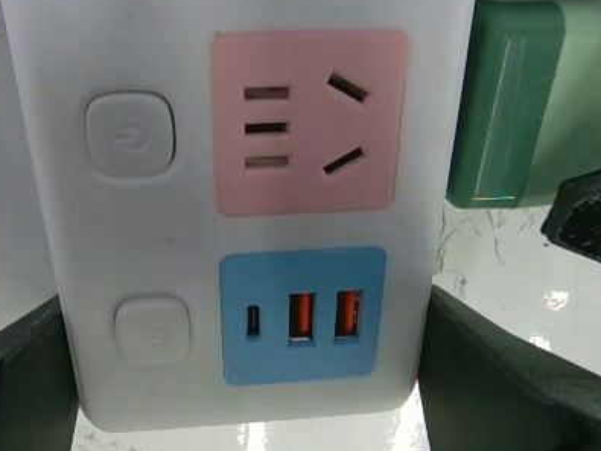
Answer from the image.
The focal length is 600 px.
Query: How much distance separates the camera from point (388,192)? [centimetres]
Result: around 11 cm
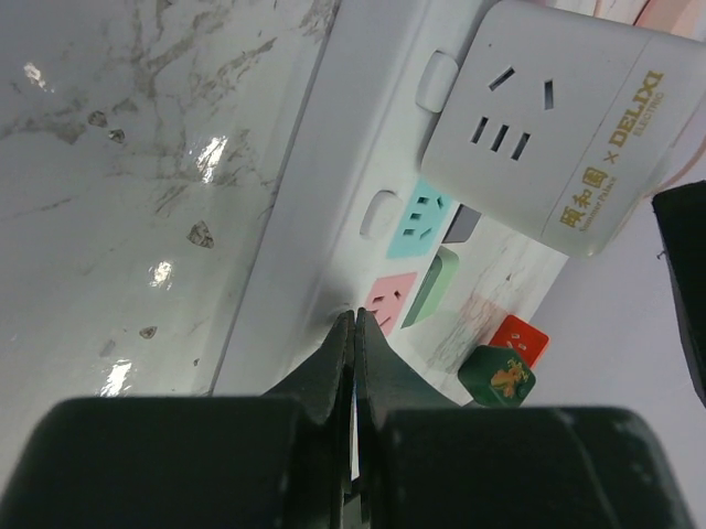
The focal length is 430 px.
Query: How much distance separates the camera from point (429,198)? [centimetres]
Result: around 16 cm
